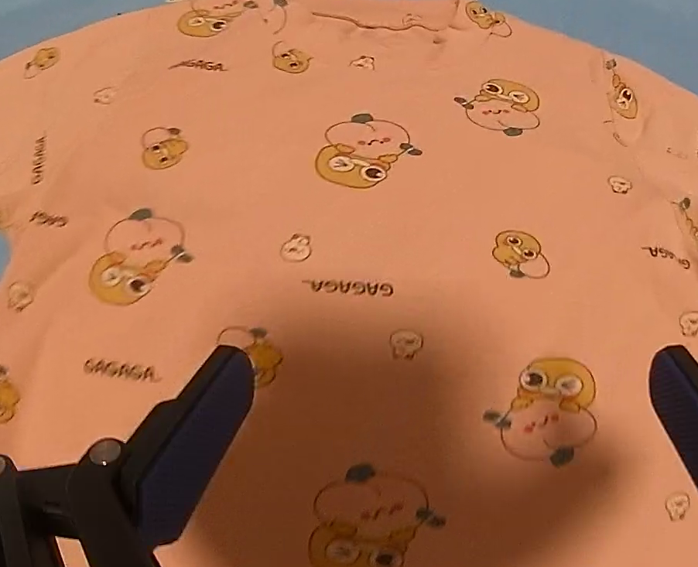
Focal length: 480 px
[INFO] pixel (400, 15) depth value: 25.5 cm
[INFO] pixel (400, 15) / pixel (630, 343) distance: 22.6 cm
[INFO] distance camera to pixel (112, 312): 18.0 cm
